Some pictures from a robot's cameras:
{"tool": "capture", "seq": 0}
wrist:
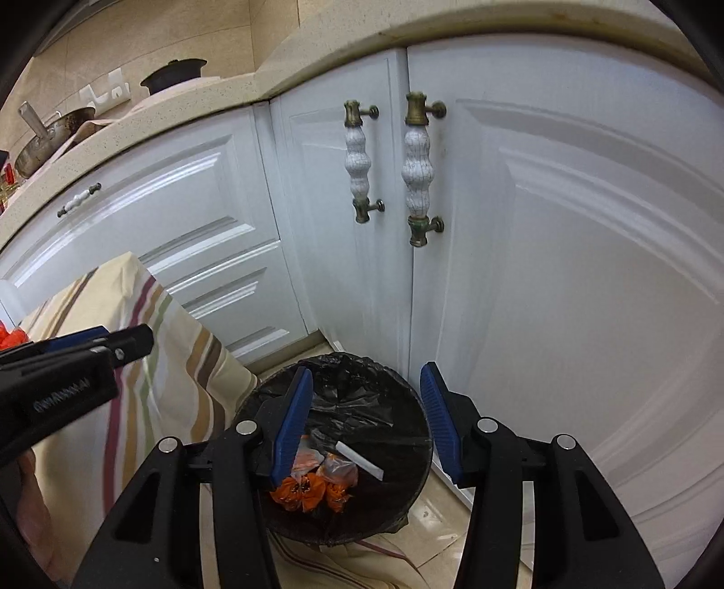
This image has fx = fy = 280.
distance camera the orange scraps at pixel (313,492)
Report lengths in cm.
Approximately 32.8 cm.
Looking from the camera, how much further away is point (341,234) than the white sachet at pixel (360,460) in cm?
by 5.1 cm
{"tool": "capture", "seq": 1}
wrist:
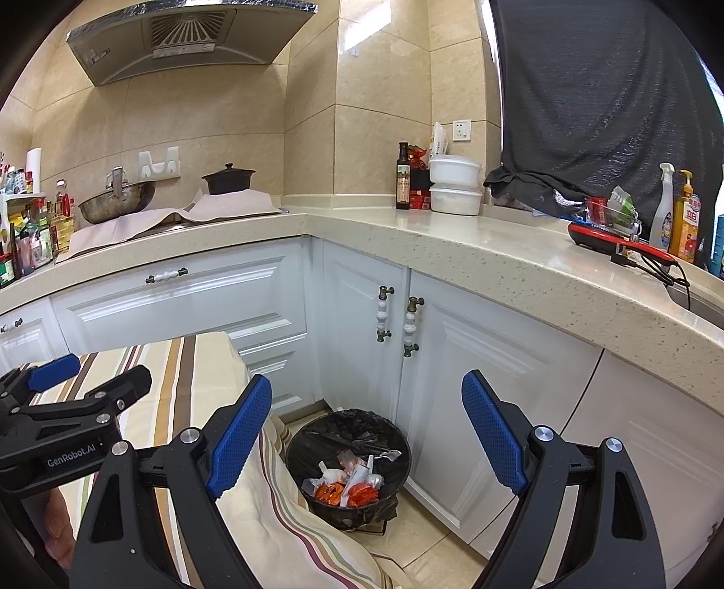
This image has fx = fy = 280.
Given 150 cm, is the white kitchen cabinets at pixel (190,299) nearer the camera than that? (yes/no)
Yes.
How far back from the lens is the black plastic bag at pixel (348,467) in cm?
56.9 cm.
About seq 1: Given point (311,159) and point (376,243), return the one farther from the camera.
I think point (311,159).
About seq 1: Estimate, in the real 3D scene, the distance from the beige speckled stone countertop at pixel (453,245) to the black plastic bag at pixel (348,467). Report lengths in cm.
My estimate is 52.9 cm.
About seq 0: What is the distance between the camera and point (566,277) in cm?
13.3 cm from the camera.
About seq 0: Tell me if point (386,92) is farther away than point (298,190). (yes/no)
No.
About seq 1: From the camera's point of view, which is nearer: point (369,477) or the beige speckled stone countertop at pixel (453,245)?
The beige speckled stone countertop at pixel (453,245) is closer to the camera.
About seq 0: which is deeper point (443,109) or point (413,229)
My answer is point (413,229).
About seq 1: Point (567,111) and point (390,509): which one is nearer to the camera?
Point (390,509) is nearer the lens.
